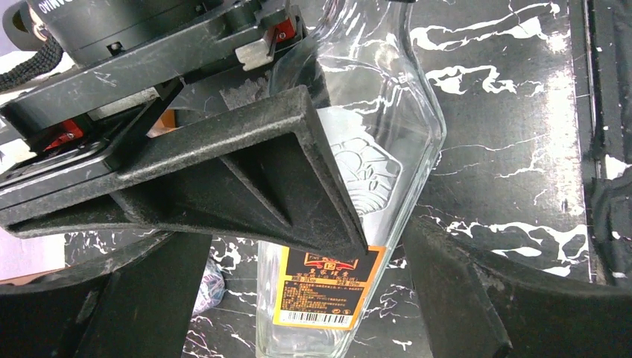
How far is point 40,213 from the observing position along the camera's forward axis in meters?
0.089

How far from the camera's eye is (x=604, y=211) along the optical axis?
21.6 centimetres

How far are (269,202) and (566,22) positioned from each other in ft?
0.845

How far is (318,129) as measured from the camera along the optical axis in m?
0.085

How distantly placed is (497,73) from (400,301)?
7.90 inches

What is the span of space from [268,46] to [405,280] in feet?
0.798

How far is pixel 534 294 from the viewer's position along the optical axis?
62 mm

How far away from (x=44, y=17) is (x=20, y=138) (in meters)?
0.035

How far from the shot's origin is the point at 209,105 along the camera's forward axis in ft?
0.572

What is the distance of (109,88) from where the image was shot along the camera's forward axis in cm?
9.1

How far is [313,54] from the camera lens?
0.382ft

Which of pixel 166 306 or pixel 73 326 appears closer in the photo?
pixel 73 326

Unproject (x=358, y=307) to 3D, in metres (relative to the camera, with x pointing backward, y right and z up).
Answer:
(-0.163, 0.025, -0.064)

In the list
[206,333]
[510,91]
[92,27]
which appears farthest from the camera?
[206,333]

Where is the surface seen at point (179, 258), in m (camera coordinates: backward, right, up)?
(-0.115, -0.047, -0.027)

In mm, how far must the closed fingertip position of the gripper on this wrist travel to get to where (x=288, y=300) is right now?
45

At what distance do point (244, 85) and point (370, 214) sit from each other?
0.096 meters

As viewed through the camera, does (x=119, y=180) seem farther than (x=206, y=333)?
No

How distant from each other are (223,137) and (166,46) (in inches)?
1.21

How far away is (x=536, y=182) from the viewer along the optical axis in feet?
0.763

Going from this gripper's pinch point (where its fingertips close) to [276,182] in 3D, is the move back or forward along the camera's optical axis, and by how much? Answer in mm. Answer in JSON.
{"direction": "back", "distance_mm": 45}

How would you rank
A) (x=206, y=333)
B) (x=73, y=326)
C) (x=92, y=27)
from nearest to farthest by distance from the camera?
(x=73, y=326)
(x=92, y=27)
(x=206, y=333)

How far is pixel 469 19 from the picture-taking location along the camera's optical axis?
253 mm

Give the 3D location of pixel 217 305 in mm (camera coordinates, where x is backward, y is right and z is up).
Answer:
(-379, -109, -145)

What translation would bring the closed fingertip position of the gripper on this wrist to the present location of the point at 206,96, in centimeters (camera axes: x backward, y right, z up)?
(-2.3, -5.4, 6.4)

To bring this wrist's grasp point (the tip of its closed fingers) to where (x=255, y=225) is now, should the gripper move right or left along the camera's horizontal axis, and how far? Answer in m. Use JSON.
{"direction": "left", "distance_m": 0.017}

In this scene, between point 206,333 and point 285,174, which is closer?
point 285,174
